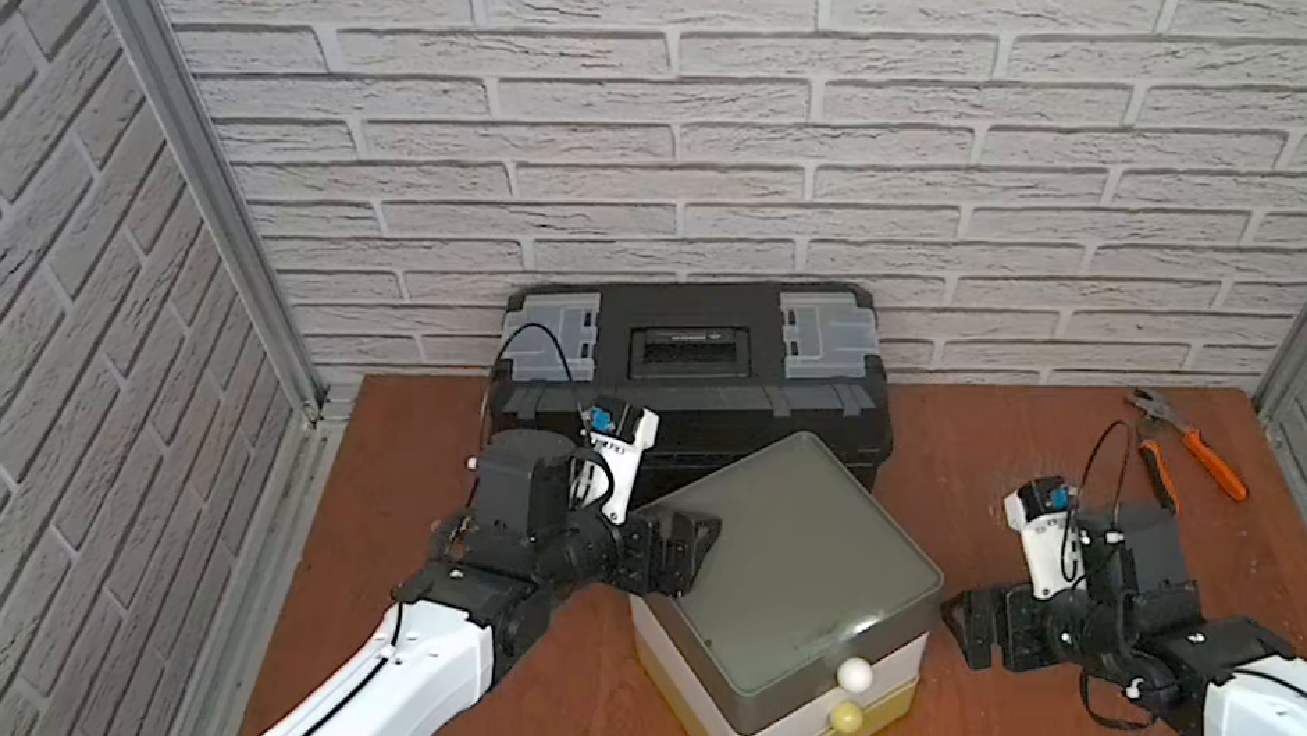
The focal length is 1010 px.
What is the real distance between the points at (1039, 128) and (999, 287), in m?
0.196
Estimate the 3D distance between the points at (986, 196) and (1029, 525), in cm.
43.3
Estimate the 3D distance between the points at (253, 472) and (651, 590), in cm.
62.4
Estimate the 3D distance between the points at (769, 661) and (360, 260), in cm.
69.4
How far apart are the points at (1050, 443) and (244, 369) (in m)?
0.928
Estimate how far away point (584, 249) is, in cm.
110.8
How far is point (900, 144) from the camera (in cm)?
101.2
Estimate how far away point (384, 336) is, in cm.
120.7
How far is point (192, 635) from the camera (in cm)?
103.1
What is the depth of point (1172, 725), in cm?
63.5
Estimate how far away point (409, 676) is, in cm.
55.2
